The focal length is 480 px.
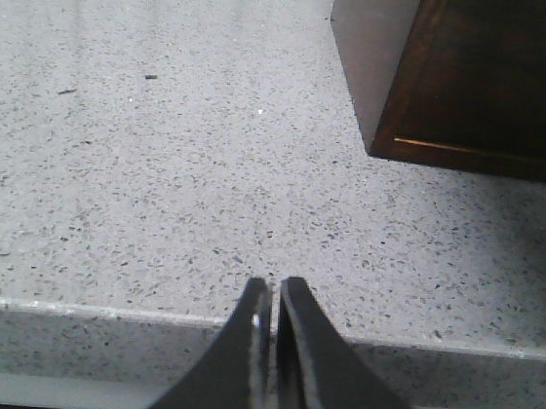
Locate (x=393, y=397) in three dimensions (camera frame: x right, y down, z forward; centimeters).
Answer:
(1.7, 2.7, 7.0)

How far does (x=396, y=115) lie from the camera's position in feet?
0.843

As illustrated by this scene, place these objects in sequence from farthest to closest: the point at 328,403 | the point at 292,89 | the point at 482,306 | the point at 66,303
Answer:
the point at 292,89 > the point at 482,306 > the point at 66,303 > the point at 328,403

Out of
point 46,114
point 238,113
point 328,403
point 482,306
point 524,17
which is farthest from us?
point 238,113

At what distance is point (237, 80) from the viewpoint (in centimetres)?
32.9

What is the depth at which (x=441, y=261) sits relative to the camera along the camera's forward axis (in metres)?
0.213

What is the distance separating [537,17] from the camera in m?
0.223

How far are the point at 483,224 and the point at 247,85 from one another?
175 mm

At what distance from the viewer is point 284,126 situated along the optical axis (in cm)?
28.7

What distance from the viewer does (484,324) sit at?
0.617 feet

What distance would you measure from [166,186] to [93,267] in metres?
0.056

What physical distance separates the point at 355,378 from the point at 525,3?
216mm

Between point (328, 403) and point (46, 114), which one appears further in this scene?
point (46, 114)

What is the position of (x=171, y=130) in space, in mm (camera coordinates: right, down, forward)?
(-56, -40, 262)

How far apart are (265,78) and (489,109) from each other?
6.07 inches

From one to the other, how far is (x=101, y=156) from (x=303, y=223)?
4.06 inches

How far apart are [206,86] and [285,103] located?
0.053 meters

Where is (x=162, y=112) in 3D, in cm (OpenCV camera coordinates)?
(-6.4, -5.3, 27.7)

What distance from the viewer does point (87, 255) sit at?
0.184m

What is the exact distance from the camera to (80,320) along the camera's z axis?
0.166m

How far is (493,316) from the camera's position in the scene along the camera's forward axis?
7.58 inches

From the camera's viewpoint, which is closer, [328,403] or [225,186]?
[328,403]

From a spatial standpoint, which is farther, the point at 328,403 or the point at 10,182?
the point at 10,182
